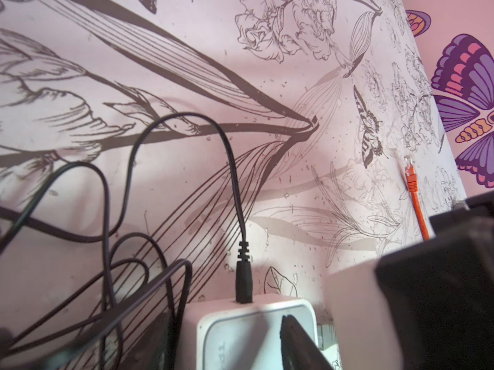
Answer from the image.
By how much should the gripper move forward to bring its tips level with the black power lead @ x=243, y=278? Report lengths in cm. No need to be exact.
2 cm.
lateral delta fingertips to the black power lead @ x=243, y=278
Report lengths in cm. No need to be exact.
Right 1 cm.
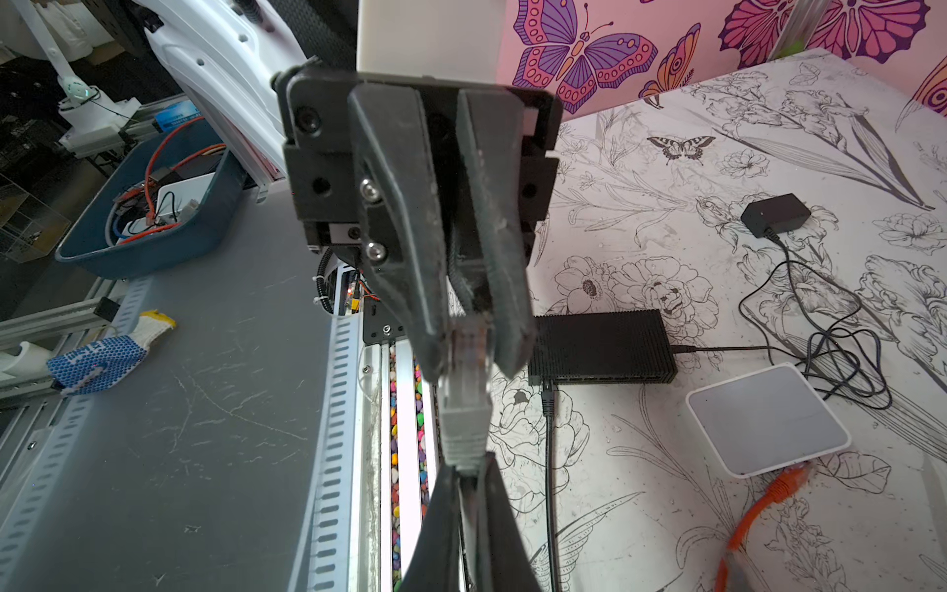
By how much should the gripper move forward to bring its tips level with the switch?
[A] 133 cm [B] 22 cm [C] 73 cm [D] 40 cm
B
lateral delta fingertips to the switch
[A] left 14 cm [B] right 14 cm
B
